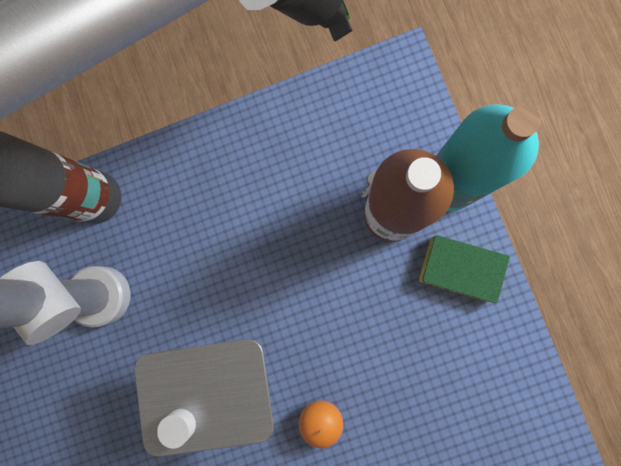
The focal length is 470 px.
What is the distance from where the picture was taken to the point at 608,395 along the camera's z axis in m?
1.27

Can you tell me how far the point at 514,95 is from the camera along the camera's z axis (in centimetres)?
136.0

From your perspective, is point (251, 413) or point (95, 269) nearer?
point (251, 413)

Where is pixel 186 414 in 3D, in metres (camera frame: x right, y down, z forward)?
(-0.158, 0.231, 0.594)

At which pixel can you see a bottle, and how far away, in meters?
(490, 151), 0.469 meters

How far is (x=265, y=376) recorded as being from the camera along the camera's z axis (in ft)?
1.97

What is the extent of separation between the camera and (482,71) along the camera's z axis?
1.37 meters

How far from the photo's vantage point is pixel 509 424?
2.297 feet

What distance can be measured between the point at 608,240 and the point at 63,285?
1354 millimetres

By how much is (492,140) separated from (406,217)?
0.11 m

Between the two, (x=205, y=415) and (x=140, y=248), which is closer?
(x=205, y=415)

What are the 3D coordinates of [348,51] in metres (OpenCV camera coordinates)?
(0.114, -0.549, 1.410)

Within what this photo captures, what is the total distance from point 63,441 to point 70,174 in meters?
0.44

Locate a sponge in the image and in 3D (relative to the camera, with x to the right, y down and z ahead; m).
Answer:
(464, 269), at (0.227, 0.053, 0.688)

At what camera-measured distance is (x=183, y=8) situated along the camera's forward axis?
0.34 m

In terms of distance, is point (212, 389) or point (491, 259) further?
point (491, 259)

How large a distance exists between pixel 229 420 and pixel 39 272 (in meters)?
0.30

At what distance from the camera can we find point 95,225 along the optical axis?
2.545 feet

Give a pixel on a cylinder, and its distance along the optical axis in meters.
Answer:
(176, 428), 0.577 meters

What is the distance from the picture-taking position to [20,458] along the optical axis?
754 millimetres
